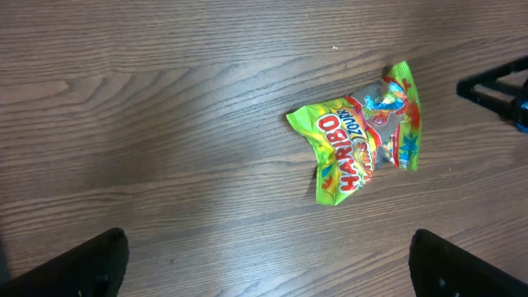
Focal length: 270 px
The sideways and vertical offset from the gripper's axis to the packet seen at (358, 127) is 11 centimetres to the right and 5 centimetres down.
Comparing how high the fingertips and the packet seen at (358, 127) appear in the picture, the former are lower.
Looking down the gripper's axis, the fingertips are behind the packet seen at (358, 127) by 23 centimetres.
